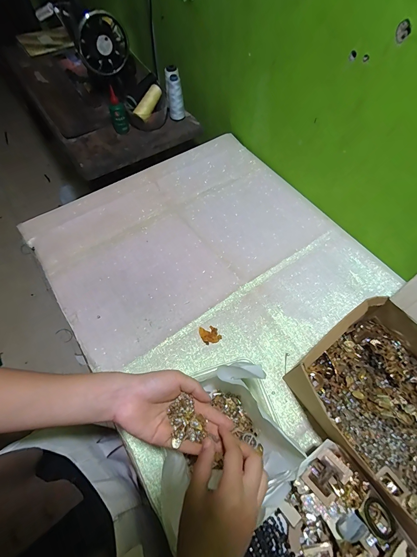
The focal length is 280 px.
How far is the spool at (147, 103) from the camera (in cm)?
80.1
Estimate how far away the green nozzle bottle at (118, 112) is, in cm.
78.7
